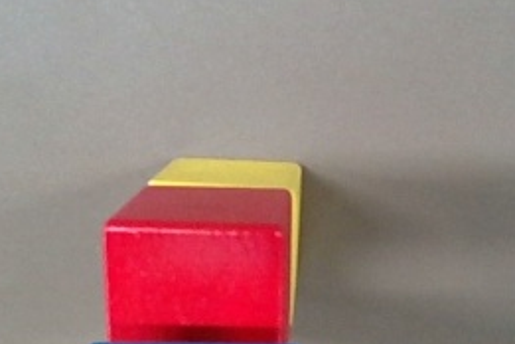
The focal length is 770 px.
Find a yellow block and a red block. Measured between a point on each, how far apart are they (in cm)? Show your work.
Yellow block: at (184, 172), depth ≈ 26.7 cm
Red block: at (198, 258), depth ≈ 20.0 cm
Gap in the image plane ≈ 2.6 cm
Depth gap = 26.7 - 20.0 = 6.7 cm
Distance = √(gap in the image plane² + depth gap²) = √(2.6² + 6.7²) = 7.2 cm
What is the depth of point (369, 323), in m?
0.305
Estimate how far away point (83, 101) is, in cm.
29.6
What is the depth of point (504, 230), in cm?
29.0
